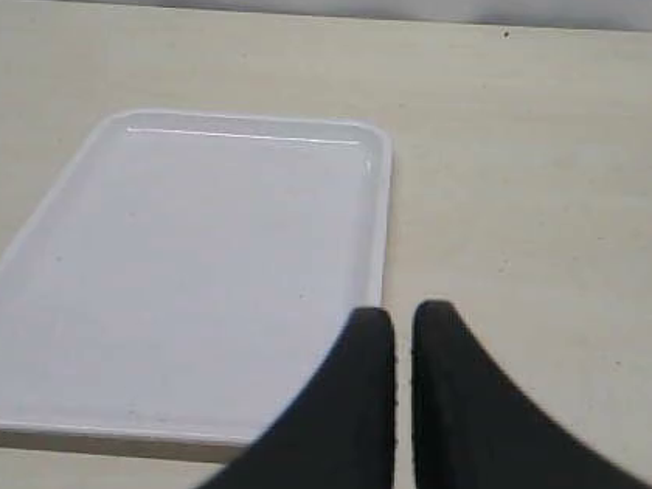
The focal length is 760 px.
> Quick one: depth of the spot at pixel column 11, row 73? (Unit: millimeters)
574 millimeters
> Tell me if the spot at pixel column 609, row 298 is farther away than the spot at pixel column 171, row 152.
no
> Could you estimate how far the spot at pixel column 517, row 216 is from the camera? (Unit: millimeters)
439 millimeters
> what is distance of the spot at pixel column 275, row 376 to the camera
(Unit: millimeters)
350 millimeters
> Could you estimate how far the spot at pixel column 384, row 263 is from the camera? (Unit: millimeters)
394 millimeters
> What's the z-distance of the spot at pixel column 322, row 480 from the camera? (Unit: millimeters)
70 millimeters
